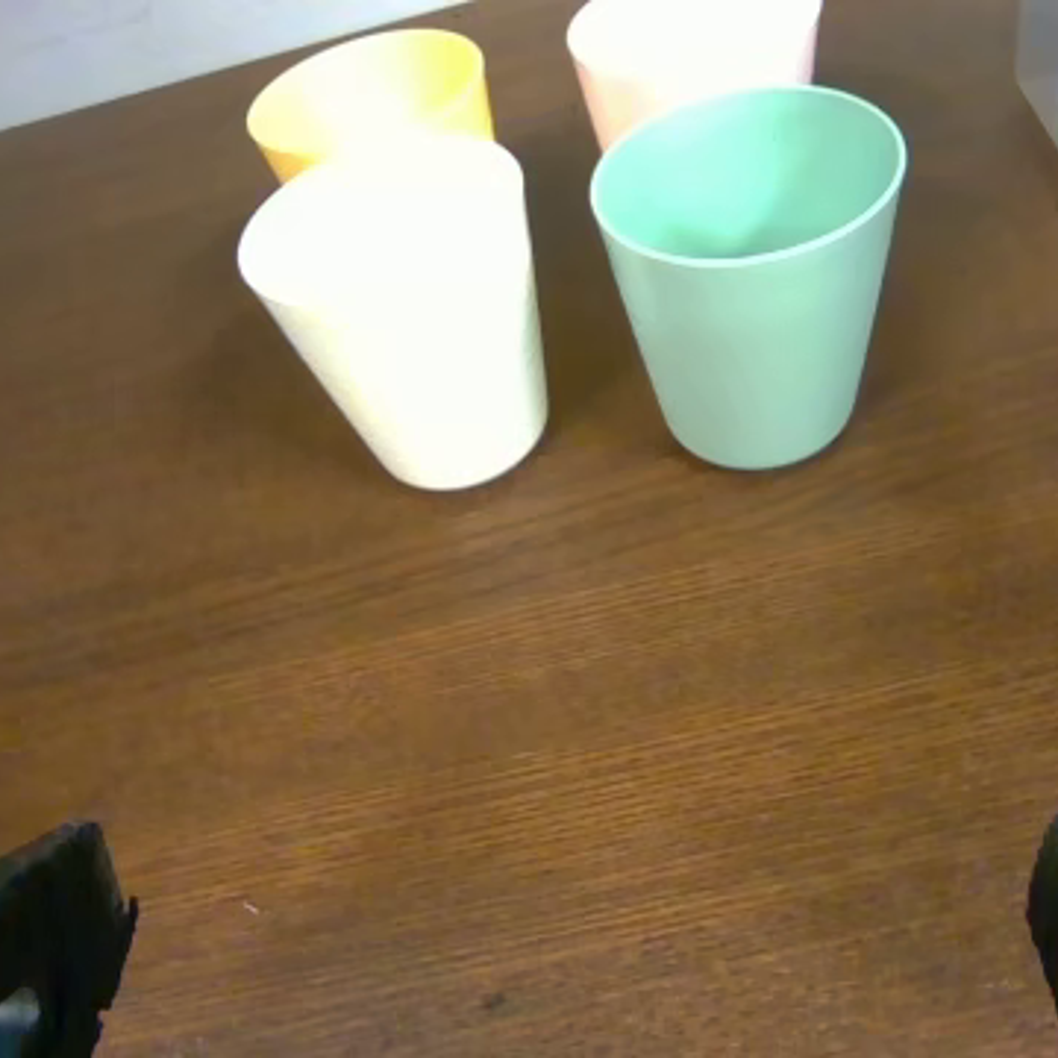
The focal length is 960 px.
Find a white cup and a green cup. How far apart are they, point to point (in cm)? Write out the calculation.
White cup: pixel (386, 248), depth ~ 28.1 cm
Green cup: pixel (745, 192), depth ~ 27.3 cm
Offset in the image plane ~ 10.5 cm
Depth offset = 28.1 - 27.3 = 0.8 cm
Straight-line distance = sqrt(offset in the image plane**2 + depth offset**2) = sqrt(10.5**2 + 0.8**2) = 10.5 cm
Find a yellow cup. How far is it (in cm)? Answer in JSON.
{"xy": [398, 83], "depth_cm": 32.7}
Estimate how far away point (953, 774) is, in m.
0.22
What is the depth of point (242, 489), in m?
0.32
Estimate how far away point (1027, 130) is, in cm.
36.4
